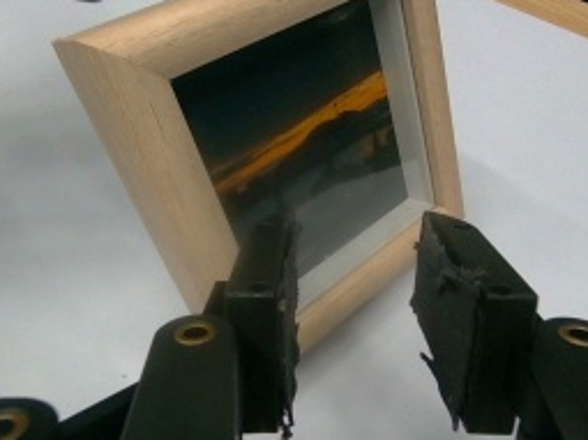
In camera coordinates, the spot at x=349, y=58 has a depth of 17 cm.
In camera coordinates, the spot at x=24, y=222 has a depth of 24 cm.
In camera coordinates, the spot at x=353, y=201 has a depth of 18 cm.
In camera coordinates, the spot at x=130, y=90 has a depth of 12 cm.
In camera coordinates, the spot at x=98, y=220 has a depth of 24 cm.
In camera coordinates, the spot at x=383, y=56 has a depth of 17 cm.
